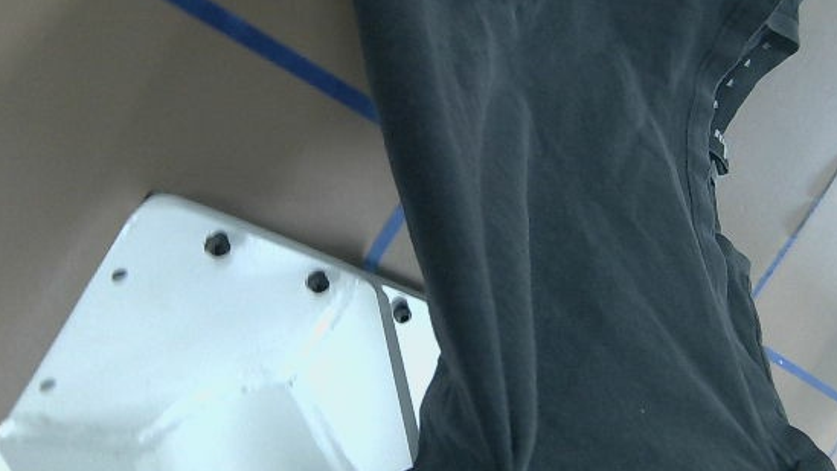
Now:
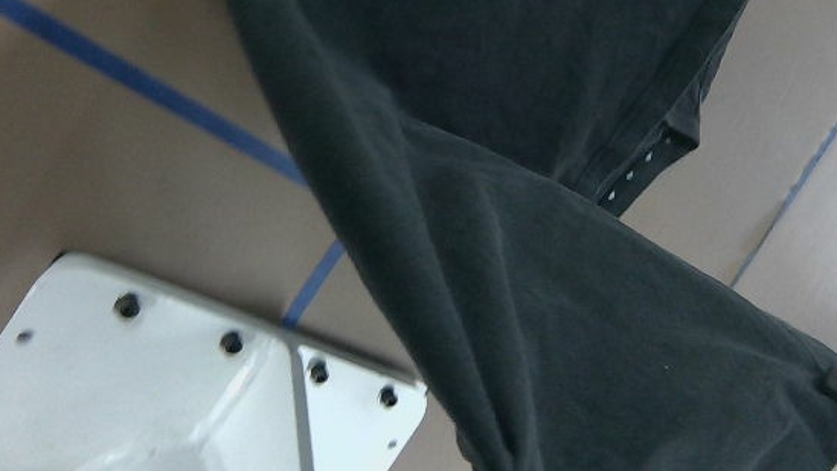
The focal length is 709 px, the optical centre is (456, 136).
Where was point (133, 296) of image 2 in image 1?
[222, 235]
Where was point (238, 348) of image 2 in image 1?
[324, 287]
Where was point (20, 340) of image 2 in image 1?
[115, 278]
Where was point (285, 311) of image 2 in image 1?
[366, 252]
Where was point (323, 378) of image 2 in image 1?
[407, 318]
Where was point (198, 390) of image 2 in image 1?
[286, 330]
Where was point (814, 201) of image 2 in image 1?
out of view
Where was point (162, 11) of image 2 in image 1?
out of view
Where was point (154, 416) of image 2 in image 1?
[244, 356]
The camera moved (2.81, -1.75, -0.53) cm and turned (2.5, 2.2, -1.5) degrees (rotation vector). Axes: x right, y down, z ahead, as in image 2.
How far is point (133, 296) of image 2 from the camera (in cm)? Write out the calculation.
Same point in image 1: (222, 235)
Lens distortion: small
Without the rotation = (222, 235) rotated by (-2.5, -2.2, 1.5) degrees = (187, 262)
Disparity in x = 187 - 133 = 54 px
Pixels from centre = 187 - 456 = -269 px
Depth = (focal length * move right - pixels from centre * move ahead) / disparity = (709 * 2.81 - (-269) * (-0.53)) / 54 = (1992.29 - 142.57) / 54 = 1849.72 / 54 = 34.3 cm
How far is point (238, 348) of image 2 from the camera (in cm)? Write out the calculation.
Same point in image 1: (324, 287)
Lens distortion: small
Without the rotation = (324, 287) rotated by (-2.5, -2.2, 1.5) degrees = (290, 317)
Disparity in x = 290 - 238 = 52 px
Pixels from centre = 290 - 456 = -166 px
Depth = (focal length * move right - pixels from centre * move ahead) / disparity = (709 * 2.81 - (-166) * (-0.53)) / 52 = (1992.29 - 87.98) / 52 = 1904.31 / 52 = 36.6 cm
